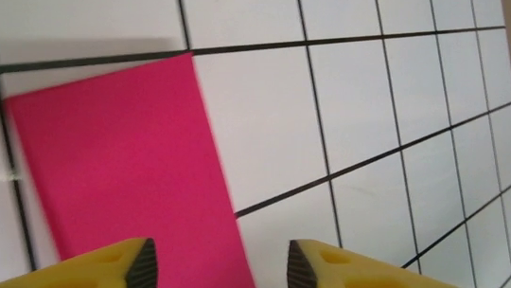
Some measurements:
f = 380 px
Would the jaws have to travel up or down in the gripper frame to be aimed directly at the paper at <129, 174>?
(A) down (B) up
A

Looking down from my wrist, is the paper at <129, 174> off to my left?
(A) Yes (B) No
A

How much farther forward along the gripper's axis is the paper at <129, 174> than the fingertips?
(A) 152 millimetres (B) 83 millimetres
B

